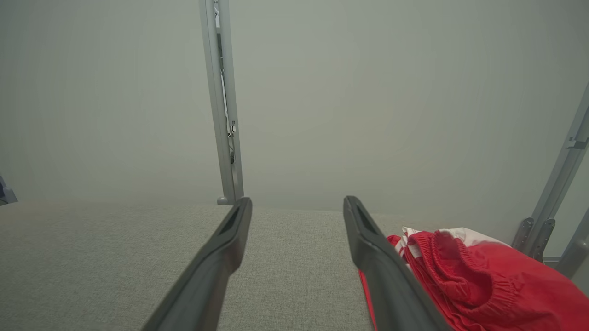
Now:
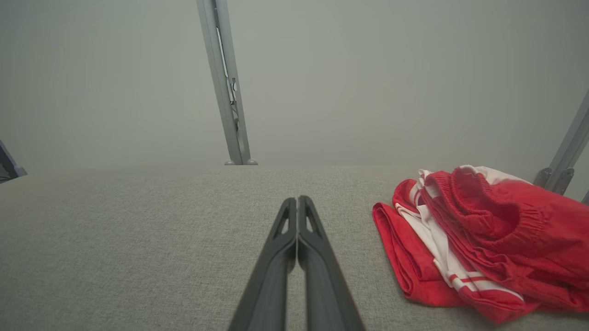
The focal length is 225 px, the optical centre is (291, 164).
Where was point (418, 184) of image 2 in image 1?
[402, 241]
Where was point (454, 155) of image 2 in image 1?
[442, 201]
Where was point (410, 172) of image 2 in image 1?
[397, 222]
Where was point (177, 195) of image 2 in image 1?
[166, 238]
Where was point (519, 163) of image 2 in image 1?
[504, 210]
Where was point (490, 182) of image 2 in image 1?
[468, 244]
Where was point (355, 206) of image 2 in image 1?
[342, 260]
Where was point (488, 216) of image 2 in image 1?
[464, 284]
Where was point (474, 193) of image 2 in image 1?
[453, 256]
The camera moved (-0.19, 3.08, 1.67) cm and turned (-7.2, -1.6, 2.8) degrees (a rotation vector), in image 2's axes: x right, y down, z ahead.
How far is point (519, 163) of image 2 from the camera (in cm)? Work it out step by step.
Same point in image 1: (504, 210)
Lens distortion: too large to triangulate
Estimated depth: about 63.5 cm
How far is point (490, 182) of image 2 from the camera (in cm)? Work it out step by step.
Same point in image 1: (468, 244)
Lens distortion: too large to triangulate
Estimated depth: about 25.2 cm
